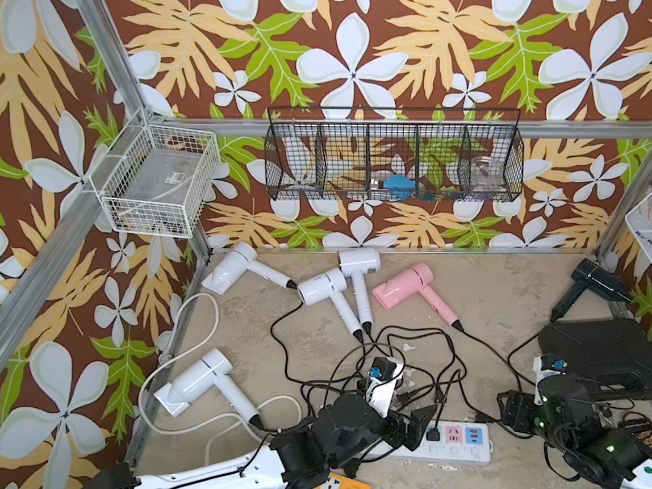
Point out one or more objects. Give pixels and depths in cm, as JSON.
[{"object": "blue object in basket", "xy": [402, 187], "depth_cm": 95.7}, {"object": "black plastic tool case", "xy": [607, 359], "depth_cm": 94.2}, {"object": "black wire basket", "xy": [407, 155], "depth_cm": 98.8}, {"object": "pink hair dryer", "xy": [414, 280], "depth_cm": 109.4}, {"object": "black hair dryer", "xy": [589, 273], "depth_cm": 111.0}]
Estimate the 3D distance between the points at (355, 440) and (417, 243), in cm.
77.5
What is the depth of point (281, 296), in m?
1.128
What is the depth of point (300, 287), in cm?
108.5
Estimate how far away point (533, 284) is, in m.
1.159
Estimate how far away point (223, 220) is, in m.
1.190
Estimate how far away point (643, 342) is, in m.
0.960
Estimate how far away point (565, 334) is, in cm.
97.4
